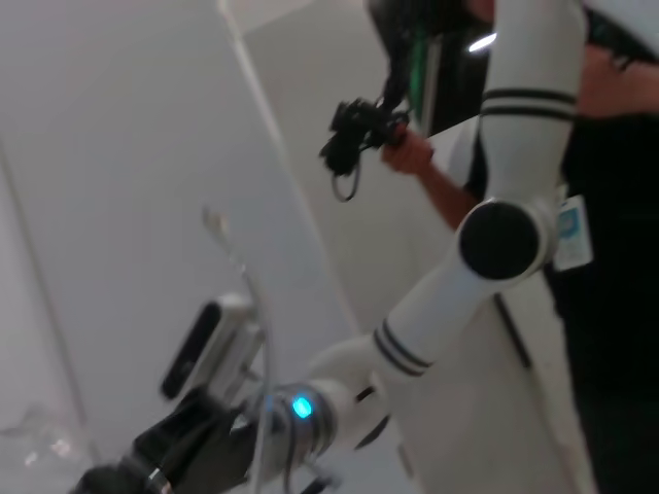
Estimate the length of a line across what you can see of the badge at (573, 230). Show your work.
True size ≈ 10.9 cm
Edges: (573, 197), (573, 268)
Size in pixels = 268 - 197 = 71 px
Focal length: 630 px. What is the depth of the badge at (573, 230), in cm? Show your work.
Depth = focal length * true size / size in pixels = 630 * 10.9 / 71 = 96.7 cm
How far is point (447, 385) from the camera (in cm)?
178.5
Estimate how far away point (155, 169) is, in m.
0.890
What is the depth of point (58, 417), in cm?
80.0
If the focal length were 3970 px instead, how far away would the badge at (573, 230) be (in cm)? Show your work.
Depth = focal length * true size / size in pixels = 3970 * 10.9 / 71 = 609.5 cm
